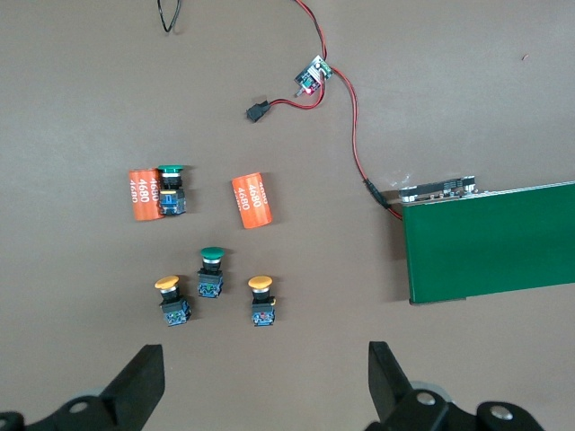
the black plug at pixel [258, 109] lateral side vs the fingertips:
left
end effector to the green-capped button at pixel [212, 253] axial:
15.6 in
the green-capped button at pixel [212, 253] lateral offset from jaws:
4.6 in left
the orange cylinder at pixel [250, 197] left/right of gripper:
left
in-hand camera vertical offset from the gripper's centerline to the orange cylinder at pixel [250, 197]:
2.5 in up
forward distance from fingertips along the gripper's pointing direction to the orange cylinder at pixel [250, 197]:
14.6 in
